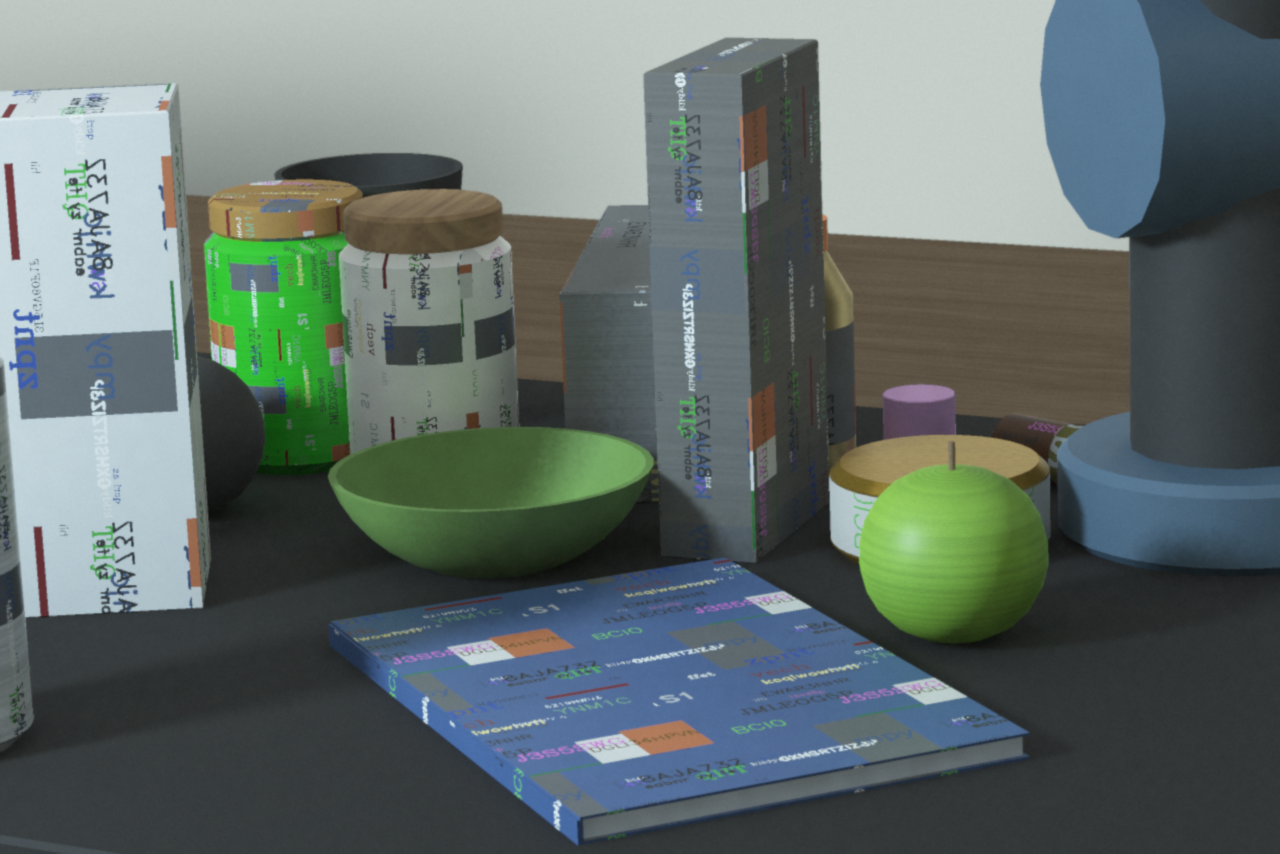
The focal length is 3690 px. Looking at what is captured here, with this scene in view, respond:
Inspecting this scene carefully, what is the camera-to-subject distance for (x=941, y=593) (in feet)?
4.225

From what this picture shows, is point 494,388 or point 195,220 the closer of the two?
point 494,388

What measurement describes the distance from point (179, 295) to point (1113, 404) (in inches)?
151.99

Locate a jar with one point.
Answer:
[283, 313]

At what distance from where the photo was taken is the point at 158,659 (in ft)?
4.377

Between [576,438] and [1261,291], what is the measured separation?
11.15 inches

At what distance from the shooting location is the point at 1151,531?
138.8 cm

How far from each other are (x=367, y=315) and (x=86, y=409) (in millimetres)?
165

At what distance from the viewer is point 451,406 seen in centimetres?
150.2

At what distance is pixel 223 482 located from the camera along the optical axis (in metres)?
1.495

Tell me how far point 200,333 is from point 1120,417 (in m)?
4.395

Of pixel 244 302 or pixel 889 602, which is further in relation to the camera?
pixel 244 302

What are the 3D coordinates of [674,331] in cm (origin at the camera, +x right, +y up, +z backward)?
(1.3, 3.6, -141.1)

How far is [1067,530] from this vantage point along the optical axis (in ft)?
4.692

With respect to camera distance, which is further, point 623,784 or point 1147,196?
point 1147,196

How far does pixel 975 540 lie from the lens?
1.285 metres

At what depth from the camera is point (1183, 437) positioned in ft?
4.606

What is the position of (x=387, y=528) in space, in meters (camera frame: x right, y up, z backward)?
(-0.096, -0.038, -1.397)
